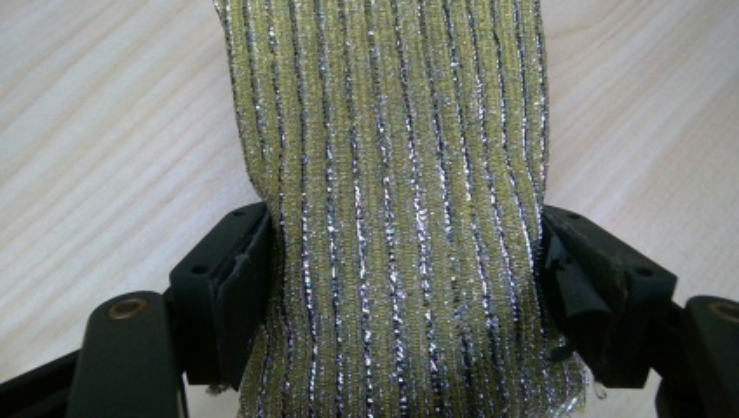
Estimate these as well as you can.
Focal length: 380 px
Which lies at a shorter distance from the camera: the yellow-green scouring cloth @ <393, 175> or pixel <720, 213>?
The yellow-green scouring cloth @ <393, 175>.

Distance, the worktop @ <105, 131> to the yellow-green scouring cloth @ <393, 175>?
About 4.3 inches.

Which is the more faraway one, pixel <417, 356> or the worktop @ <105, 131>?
The worktop @ <105, 131>.

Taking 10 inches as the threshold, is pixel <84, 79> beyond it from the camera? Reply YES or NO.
NO.

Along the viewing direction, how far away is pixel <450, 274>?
About 3.2 inches.

